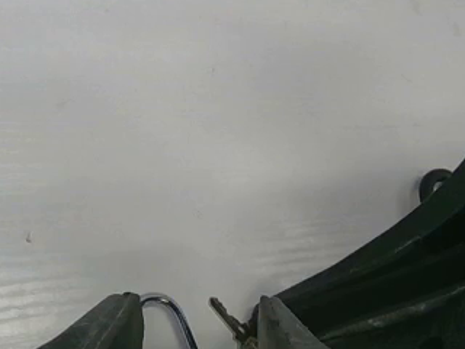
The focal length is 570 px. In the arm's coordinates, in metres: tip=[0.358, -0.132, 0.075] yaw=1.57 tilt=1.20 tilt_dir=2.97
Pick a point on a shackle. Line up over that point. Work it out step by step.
Shackle: at (156, 298)
Spot straight below the gripper: (129, 331)
Gap right in the image ≈ 0.009 m
Gap up in the image ≈ 0.012 m
Image right, in the arm's axes = (cos(yaw), sin(yaw)) = (cos(1.57), sin(1.57)) = (0.001, 1.000)
Image up, in the arm's axes = (-sin(yaw), cos(yaw)) = (-1.000, 0.001)
Move = gap right × image right + gap up × image up = 0.009 × (0.001, 1.000) + 0.012 × (-1.000, 0.001) = (-0.012, 0.009) m
Goal = tip + move = (0.358, -0.132) + (-0.012, 0.009) = (0.346, -0.123) m
Distance to move = √((-0.012)² + 0.009²) = 0.015 m
Lined up before the move (within 0.02 m)? 0.015 < 0.02, so yes
